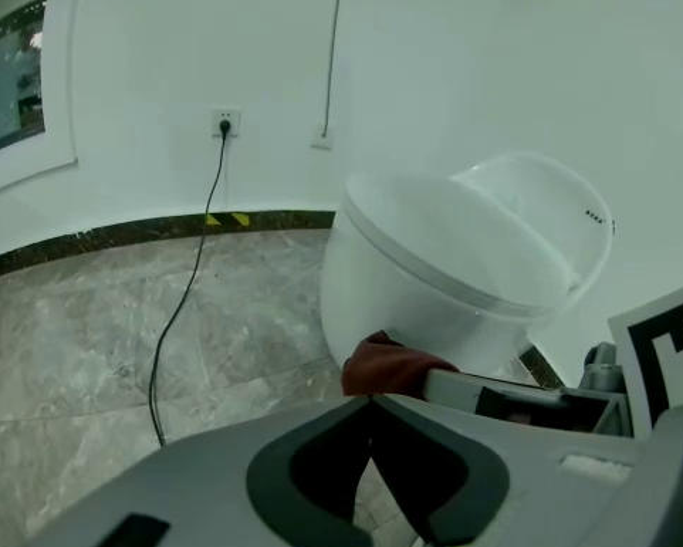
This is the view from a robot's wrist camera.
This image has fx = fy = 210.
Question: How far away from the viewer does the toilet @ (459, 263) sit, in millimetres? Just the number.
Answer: 194

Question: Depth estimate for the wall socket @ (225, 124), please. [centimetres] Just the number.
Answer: 59.4

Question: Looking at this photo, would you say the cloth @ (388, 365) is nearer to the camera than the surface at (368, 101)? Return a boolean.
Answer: True

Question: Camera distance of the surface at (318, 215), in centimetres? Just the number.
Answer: 96.9

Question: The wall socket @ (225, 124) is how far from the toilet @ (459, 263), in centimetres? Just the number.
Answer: 79.9

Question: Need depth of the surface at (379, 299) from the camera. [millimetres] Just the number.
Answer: 240

